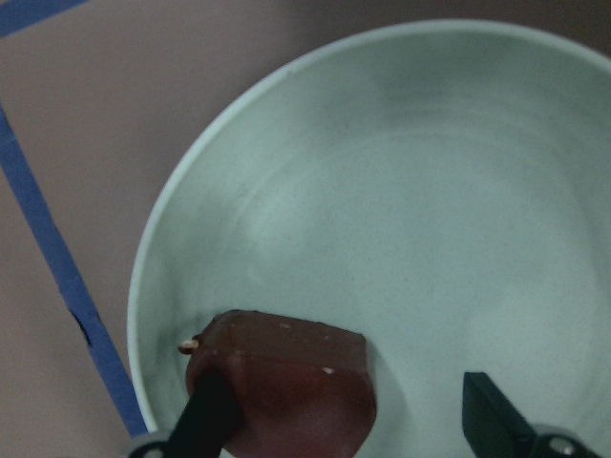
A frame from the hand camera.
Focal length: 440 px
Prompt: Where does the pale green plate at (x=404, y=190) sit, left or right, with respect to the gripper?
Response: For the pale green plate at (x=404, y=190), it's right.

